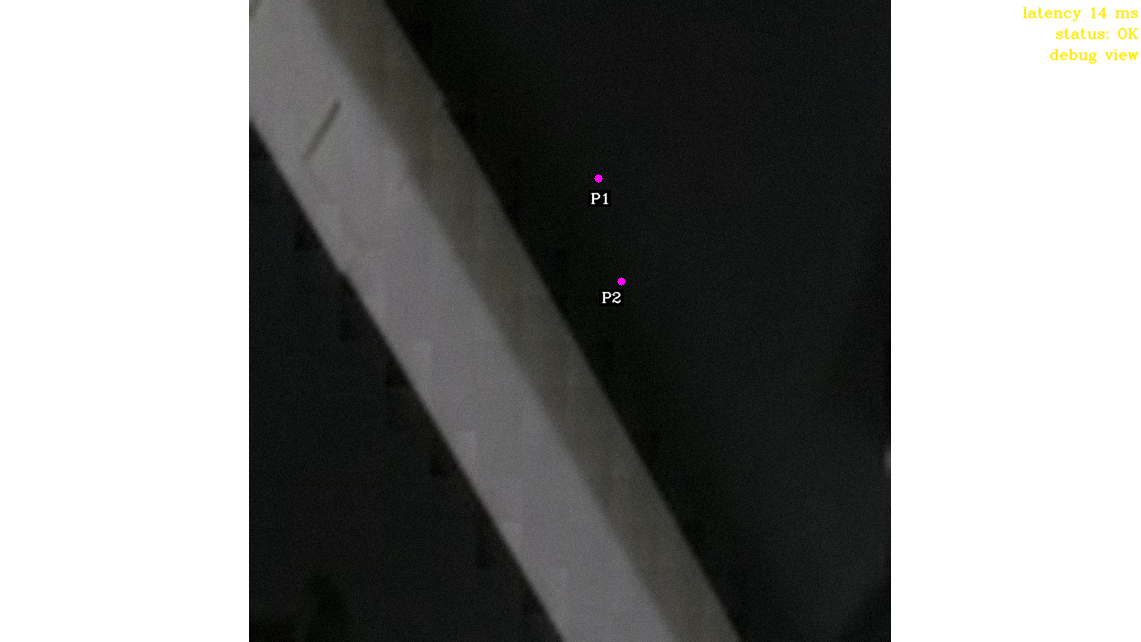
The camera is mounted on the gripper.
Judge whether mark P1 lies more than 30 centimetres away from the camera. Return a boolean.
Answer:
false
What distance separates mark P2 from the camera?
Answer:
Looks like 22.7 centimetres.
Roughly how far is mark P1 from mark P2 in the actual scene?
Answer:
The distance is about 1.6 centimetres.
